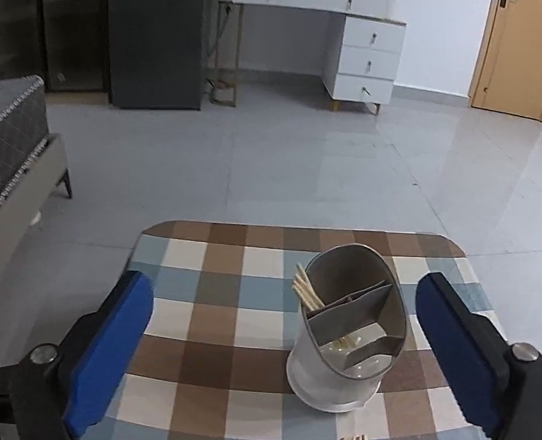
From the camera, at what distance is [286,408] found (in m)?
0.396

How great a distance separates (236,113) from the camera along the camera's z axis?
1.844m

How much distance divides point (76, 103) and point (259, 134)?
108.3 cm

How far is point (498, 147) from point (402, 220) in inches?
47.04

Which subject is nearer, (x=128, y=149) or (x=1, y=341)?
(x=1, y=341)

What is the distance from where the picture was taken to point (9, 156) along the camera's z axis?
78.2 centimetres

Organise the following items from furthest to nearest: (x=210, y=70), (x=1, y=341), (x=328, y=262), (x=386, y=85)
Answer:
(x=210, y=70)
(x=386, y=85)
(x=1, y=341)
(x=328, y=262)

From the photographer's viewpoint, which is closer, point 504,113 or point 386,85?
point 386,85

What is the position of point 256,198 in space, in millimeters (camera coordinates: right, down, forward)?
(-52, -77, 1307)

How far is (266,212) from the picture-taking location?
1250 mm

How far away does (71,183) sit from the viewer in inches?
49.19

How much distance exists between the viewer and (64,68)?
1.681 m

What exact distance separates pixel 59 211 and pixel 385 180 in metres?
1.265

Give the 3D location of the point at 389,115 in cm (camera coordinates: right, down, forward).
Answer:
(71.7, -62.4, 208.4)

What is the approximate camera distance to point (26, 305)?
81.7cm

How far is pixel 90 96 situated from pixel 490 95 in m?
2.803

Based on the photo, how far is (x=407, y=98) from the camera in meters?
2.374
